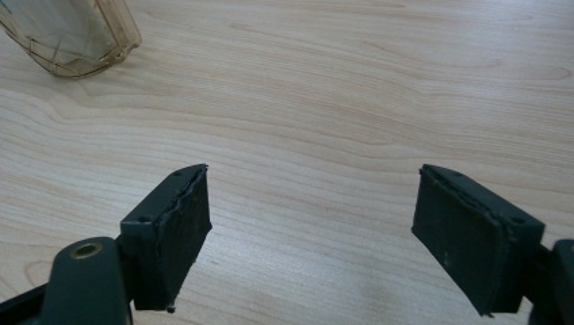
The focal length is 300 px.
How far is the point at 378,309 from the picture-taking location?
0.132 m

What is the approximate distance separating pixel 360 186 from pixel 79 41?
0.737 ft

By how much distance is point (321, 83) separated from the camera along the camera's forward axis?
0.211 metres

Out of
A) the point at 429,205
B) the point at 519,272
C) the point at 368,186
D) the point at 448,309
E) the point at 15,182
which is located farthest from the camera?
the point at 15,182

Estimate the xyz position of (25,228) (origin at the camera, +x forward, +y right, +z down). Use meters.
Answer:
(0.167, -0.149, 0.038)

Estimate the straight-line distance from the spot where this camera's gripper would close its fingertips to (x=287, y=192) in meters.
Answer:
0.056

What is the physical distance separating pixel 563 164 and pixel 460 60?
0.095 meters

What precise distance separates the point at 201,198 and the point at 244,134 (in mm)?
104

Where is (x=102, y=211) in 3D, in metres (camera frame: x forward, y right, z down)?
(0.169, -0.106, 0.029)

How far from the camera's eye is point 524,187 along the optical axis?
0.157 metres

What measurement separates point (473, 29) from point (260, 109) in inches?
7.15

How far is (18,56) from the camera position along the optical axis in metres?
0.258

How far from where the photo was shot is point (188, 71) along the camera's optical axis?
22.9 cm

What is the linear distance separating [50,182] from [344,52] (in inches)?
8.68

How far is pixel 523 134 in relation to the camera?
0.573 ft

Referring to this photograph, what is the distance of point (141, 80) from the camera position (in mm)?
228

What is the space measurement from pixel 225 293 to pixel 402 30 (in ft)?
0.755

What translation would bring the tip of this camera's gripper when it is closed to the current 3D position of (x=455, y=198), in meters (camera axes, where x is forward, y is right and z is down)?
(-0.037, 0.035, 0.003)

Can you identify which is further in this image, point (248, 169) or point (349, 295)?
point (248, 169)

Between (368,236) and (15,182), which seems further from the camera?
(15,182)

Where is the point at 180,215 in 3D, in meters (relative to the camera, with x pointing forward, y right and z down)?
(0.076, -0.027, 0.014)

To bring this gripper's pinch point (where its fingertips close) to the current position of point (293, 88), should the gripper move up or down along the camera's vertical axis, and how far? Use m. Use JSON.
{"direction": "up", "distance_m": 0.059}

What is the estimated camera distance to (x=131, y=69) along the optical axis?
0.775 feet

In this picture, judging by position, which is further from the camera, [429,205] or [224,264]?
[224,264]

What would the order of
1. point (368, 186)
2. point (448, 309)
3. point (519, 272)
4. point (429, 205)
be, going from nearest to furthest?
point (519, 272), point (429, 205), point (448, 309), point (368, 186)

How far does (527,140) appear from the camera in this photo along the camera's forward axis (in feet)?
0.566

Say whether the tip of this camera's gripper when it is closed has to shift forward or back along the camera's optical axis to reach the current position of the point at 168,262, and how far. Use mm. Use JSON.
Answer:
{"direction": "back", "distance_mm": 43}
